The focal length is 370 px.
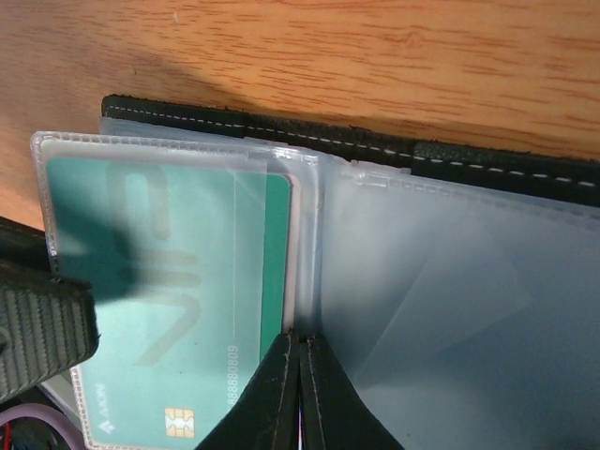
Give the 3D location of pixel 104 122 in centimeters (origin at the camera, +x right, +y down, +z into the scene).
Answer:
(-6.0, -3.1, 11.3)

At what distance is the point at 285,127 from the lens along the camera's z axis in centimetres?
8.2

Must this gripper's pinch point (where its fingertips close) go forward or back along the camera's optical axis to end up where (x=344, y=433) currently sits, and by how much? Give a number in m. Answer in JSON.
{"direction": "back", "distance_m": 0.044}

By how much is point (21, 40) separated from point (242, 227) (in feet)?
0.40

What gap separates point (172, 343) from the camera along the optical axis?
10.1cm

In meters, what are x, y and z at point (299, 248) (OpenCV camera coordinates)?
(0.001, 0.006, 0.086)

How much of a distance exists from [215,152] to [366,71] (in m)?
0.04

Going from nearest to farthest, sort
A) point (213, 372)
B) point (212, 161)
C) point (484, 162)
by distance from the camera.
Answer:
point (484, 162) < point (212, 161) < point (213, 372)

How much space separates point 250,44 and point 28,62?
107 millimetres

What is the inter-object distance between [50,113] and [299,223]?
0.384 feet

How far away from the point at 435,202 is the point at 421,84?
2.2 cm

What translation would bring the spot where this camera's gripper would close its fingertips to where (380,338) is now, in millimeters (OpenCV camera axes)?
(19, -7, -10)

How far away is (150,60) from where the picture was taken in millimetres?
102

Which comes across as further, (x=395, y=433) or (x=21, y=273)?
(x=395, y=433)

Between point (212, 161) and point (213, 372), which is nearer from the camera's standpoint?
point (212, 161)

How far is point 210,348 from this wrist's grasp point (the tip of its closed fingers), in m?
0.03

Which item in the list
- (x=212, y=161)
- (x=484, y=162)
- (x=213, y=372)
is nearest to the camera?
(x=484, y=162)

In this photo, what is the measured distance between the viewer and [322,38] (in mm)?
74

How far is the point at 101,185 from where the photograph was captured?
8.7cm

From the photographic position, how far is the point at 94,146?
0.282 ft

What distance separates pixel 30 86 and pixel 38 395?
0.20m

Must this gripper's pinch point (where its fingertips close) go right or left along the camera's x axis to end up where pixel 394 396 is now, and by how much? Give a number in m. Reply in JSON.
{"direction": "right", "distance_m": 0.023}

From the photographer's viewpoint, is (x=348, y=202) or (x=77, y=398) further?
(x=77, y=398)

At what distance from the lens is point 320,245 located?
8.5cm

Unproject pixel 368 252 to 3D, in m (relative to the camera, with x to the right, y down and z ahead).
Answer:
(0.015, 0.007, 0.079)

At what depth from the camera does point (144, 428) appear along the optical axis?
0.370 feet

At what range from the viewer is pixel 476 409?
0.254 feet
